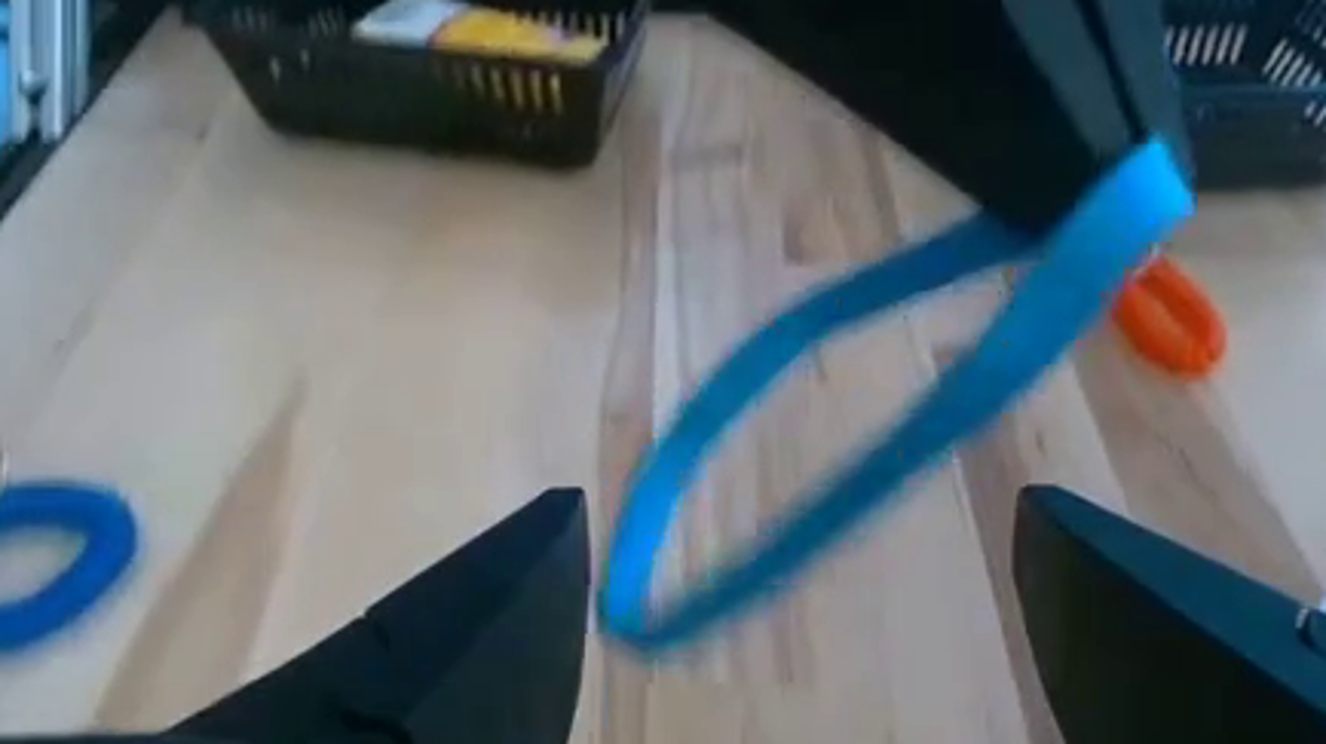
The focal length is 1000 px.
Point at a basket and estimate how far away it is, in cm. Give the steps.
Location: (350, 90)
Edge pixels: (198, 3), (636, 57)
Size in pixels = sqrt((636 - 198)^2 + (57 - 3)^2) = 441 px
True size ≈ 15.6 cm
Depth = focal length * true size / size in pixels = 1000 * 15.6 / 441 = 35.4 cm
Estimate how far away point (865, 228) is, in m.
0.36
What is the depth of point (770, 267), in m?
0.34
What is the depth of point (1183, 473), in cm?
28.6
